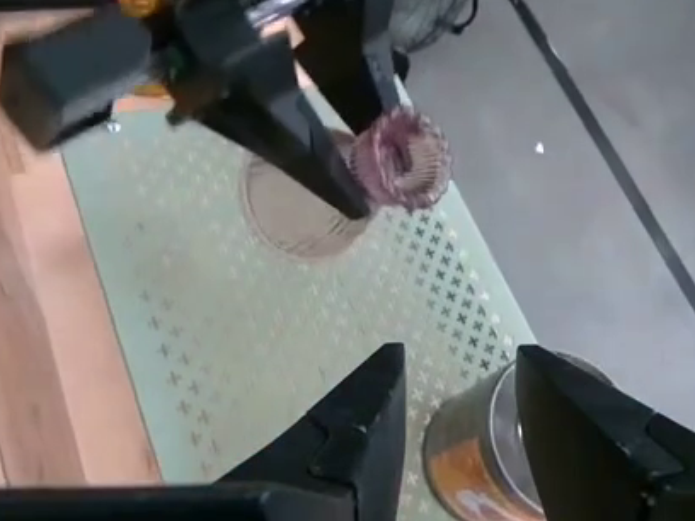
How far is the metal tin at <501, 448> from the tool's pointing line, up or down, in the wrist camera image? Down: 9.6 cm
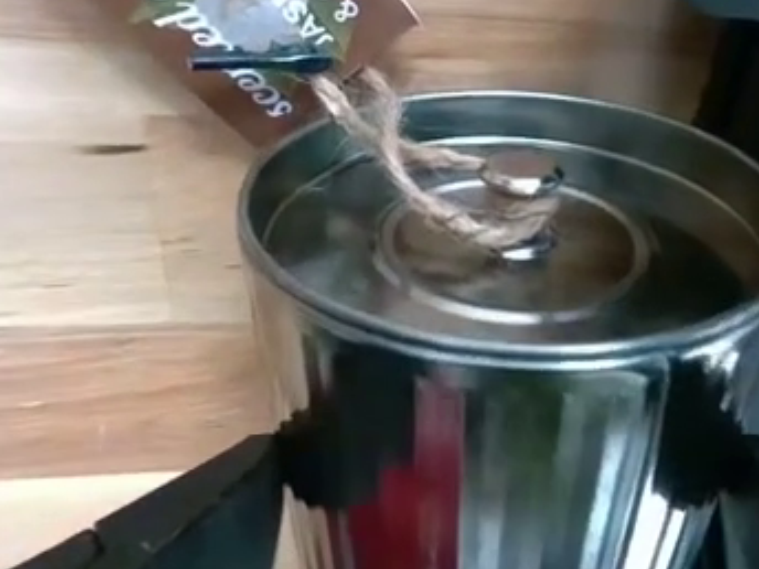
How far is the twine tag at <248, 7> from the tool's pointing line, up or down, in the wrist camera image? Up: 6.5 cm
